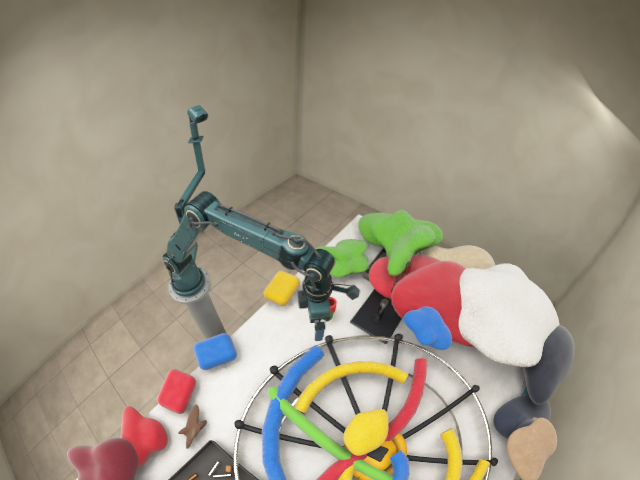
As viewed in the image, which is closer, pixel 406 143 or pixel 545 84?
pixel 545 84

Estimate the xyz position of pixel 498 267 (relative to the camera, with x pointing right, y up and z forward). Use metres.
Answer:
(0.883, -0.136, 1.190)

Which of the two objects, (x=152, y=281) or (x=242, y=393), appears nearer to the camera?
(x=242, y=393)

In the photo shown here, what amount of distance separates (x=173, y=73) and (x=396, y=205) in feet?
7.468

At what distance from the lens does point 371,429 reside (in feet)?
2.300

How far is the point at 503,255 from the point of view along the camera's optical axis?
2.222m

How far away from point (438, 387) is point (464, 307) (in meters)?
0.337

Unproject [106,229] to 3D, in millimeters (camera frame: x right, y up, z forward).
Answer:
(-1518, 75, 1593)

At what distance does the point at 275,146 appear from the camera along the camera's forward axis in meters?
2.767

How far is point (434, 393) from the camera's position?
2.961 feet

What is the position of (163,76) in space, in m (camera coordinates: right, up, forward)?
(-1.037, 1.083, 1.436)

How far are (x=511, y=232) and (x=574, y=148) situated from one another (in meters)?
0.937

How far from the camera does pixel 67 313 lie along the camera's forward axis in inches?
58.00

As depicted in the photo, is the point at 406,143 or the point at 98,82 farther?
the point at 406,143

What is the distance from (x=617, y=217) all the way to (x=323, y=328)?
2462mm

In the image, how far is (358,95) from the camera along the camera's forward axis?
7.427 ft

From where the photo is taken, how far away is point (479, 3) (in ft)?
3.992

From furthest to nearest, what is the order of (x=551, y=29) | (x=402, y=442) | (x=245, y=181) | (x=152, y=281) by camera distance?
(x=245, y=181), (x=152, y=281), (x=551, y=29), (x=402, y=442)

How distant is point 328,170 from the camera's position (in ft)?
9.813

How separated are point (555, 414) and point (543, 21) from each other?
2640 mm

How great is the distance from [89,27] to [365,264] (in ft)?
6.623

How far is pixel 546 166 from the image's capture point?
1585 mm

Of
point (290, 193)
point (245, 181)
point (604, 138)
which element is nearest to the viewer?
point (604, 138)
